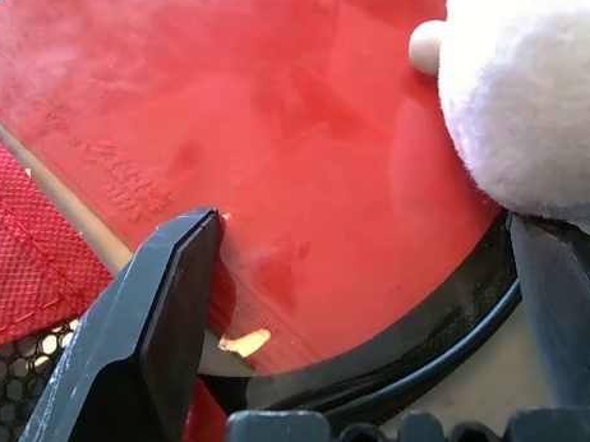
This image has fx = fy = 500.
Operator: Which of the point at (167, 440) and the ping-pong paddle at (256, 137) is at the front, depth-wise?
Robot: point at (167, 440)
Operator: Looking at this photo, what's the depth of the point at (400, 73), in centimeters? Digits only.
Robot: 13.7
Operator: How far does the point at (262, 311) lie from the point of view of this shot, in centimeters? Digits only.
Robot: 11.4
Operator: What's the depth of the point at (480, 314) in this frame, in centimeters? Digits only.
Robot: 11.5
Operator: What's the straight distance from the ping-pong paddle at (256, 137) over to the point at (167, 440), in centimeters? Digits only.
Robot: 7.3
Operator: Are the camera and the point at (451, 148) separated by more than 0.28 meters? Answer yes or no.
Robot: No.
